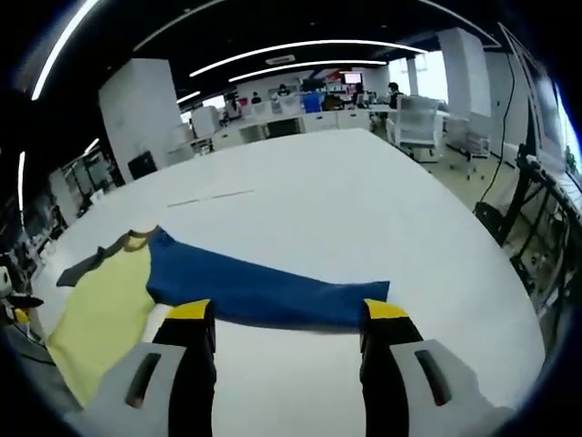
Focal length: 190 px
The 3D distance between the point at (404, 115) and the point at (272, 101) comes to 1508 mm.
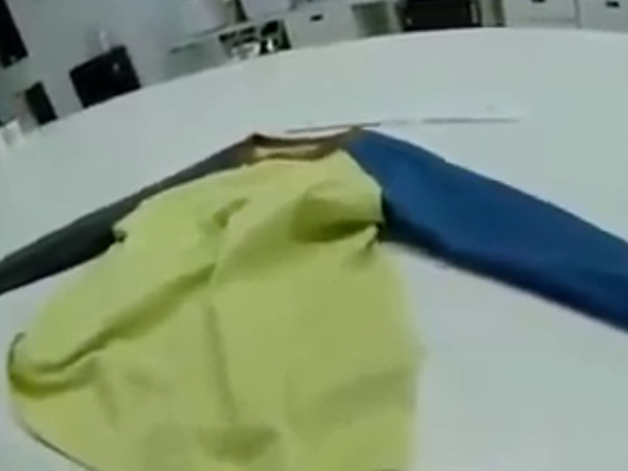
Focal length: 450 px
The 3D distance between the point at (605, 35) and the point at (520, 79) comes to 458 mm.
